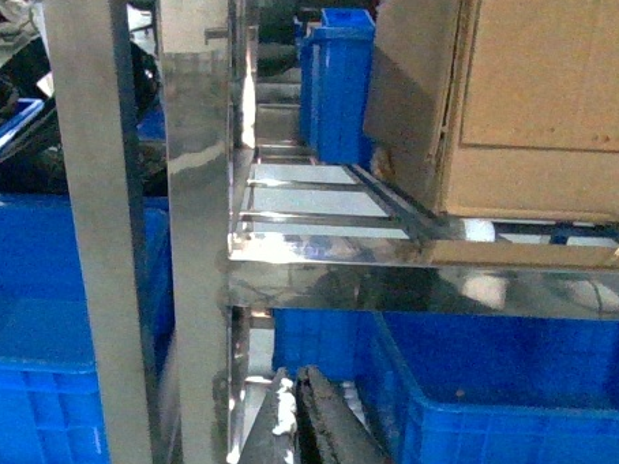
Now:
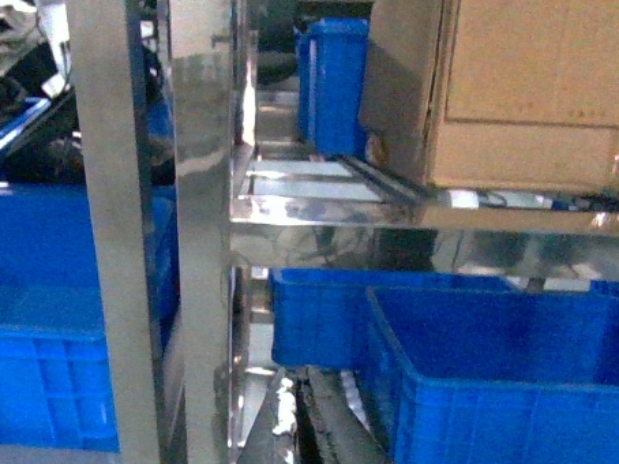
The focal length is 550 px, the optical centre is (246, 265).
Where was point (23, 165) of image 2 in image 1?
[15, 174]
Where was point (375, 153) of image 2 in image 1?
[382, 168]
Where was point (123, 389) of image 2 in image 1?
[116, 427]
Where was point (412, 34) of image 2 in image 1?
[423, 49]
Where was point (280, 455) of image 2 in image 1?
on the gripper
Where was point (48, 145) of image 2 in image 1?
[40, 153]
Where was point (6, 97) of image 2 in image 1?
out of view
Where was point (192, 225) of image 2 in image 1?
[188, 263]
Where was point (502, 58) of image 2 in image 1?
[522, 79]
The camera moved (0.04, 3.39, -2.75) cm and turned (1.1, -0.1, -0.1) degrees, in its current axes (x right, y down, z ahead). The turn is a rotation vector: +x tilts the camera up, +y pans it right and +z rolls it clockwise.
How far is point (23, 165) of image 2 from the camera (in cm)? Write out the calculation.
Match in image 1: (15, 174)
Lens distortion: small
Without the rotation = (15, 174) rotated by (-1.1, 0.1, 0.1) degrees = (17, 184)
Shift in y = 184 - 165 = 19 px
Pixels from centre = 184 - 265 = -81 px
Depth = (focal length * move down - pixels from centre * move ahead) / shift = (550 * 3.39 - (-81) * (-2.75)) / 19 = (1864.5 - 222.75) / 19 = 1641.75 / 19 = 86.4 cm
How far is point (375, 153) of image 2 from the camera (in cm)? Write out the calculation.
Match in image 1: (382, 168)
Lens distortion: small
Without the rotation = (382, 168) rotated by (-1.1, 0.1, 0.1) degrees = (383, 179)
Shift in y = 179 - 153 = 26 px
Pixels from centre = 179 - 265 = -86 px
Depth = (focal length * move down - pixels from centre * move ahead) / shift = (550 * 3.39 - (-86) * (-2.75)) / 26 = (1864.5 - 236.5) / 26 = 1628 / 26 = 62.6 cm
